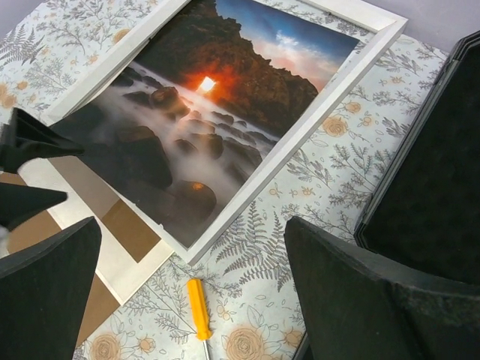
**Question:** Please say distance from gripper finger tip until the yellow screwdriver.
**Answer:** 10.2 inches

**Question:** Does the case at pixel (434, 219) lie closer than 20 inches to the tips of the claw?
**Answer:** Yes

